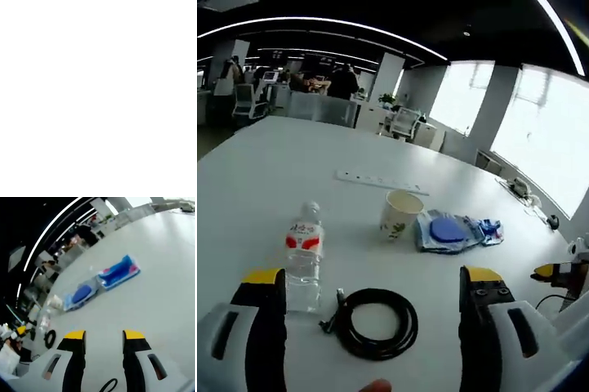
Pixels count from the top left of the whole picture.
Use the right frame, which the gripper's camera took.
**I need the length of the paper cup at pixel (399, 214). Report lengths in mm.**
Around 89 millimetres long.

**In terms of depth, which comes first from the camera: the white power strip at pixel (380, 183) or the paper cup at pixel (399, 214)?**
The paper cup is closer to the camera.

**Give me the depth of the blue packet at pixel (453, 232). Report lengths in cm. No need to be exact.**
That's 38 centimetres.

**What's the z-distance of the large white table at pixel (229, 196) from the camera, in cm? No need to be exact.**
Close to 27 centimetres.

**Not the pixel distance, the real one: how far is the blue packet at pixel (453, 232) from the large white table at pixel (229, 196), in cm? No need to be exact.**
roughly 51 centimetres

